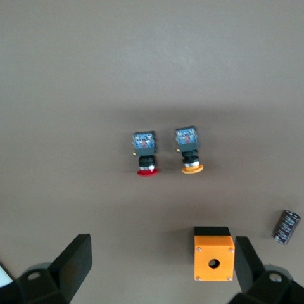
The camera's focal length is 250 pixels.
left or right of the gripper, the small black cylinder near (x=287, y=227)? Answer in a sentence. Pretty sure it's right.
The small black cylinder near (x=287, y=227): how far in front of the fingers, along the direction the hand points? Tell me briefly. 0.298 meters ahead.
